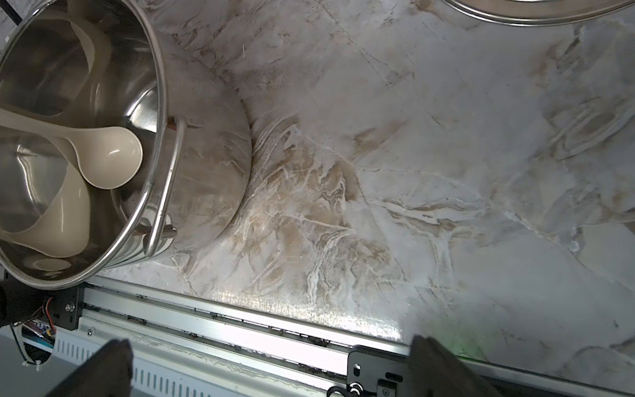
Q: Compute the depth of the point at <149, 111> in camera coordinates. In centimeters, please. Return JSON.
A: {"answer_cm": 40.9}
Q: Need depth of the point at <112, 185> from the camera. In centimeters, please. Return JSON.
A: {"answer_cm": 37.1}
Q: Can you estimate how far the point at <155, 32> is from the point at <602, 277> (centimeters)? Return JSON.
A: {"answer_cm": 40.5}
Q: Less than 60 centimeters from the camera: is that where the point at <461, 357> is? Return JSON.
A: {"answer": true}
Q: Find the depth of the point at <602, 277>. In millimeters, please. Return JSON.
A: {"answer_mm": 291}
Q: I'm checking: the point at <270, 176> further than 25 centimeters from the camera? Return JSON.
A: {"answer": true}
